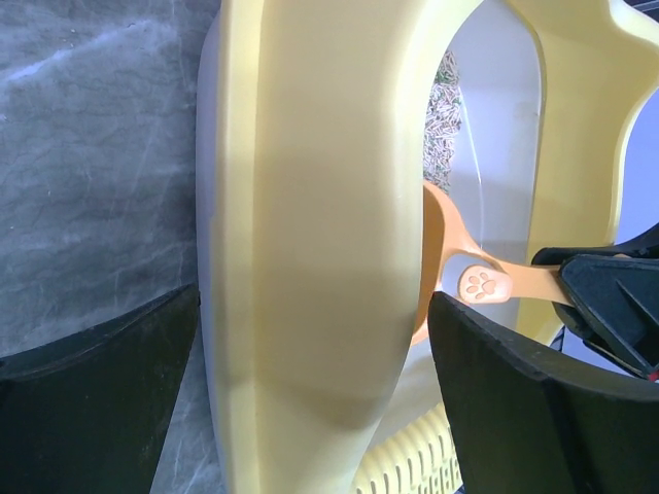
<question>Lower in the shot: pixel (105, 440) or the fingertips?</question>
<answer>pixel (105, 440)</answer>
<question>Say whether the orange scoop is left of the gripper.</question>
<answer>nope</answer>
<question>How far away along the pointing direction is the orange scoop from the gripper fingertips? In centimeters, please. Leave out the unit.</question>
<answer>3.7</answer>
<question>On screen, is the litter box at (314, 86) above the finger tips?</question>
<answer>yep</answer>
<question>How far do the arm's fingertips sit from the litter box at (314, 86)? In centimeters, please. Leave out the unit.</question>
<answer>7.3</answer>
